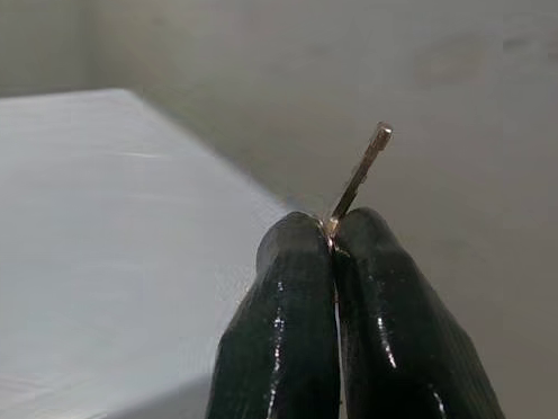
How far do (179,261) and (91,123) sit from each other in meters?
0.532

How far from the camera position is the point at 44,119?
2.635ft

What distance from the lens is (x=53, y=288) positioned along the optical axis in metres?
0.322

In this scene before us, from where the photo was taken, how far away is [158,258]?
35.5 centimetres

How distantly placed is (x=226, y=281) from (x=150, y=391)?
3.98 inches

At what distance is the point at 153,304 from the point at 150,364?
0.053 meters

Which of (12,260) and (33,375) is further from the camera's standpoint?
(12,260)

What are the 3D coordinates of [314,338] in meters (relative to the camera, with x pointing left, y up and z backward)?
(-0.005, -0.017, -0.061)

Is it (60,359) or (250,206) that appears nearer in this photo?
(60,359)

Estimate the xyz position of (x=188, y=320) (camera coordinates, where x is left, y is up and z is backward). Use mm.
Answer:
(58, -71, -291)

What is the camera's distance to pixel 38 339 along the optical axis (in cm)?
27.7

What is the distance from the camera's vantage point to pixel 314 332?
0.203 feet

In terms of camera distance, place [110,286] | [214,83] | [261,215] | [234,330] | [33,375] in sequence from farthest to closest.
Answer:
[214,83], [261,215], [110,286], [33,375], [234,330]

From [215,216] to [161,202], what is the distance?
0.064 m

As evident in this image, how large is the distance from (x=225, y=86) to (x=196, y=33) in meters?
0.122

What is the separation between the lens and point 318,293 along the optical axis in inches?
2.67

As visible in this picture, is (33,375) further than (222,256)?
No

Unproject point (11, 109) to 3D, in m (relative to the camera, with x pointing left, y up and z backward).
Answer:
(0.487, 0.181, -0.831)

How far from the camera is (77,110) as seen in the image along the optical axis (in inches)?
32.02

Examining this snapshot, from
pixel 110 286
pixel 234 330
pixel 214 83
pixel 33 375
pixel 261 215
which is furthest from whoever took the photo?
pixel 214 83

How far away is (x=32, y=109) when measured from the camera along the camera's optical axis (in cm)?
82.7

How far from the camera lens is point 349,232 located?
0.086 meters

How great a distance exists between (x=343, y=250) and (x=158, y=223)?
1.130 ft
